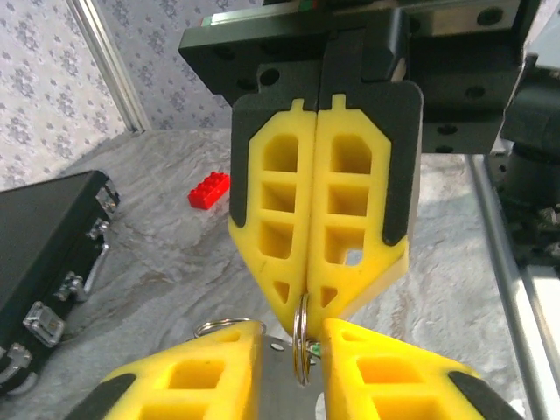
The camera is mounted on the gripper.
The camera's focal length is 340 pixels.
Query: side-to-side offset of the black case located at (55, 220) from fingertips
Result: Roughly 0.269m to the left for the black case.
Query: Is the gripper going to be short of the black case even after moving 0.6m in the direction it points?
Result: Nope.
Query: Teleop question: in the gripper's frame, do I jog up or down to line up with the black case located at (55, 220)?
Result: It's down in the gripper's frame.
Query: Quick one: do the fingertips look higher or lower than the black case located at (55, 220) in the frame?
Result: In the frame, the fingertips appear lower than the black case located at (55, 220).
